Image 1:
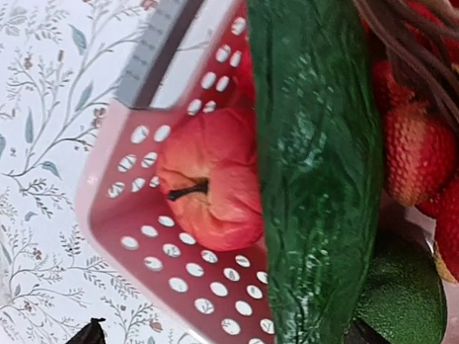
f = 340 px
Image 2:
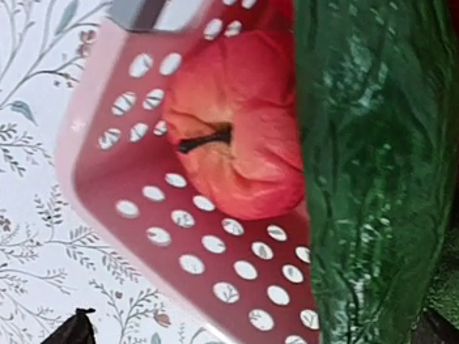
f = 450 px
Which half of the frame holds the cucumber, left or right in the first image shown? right
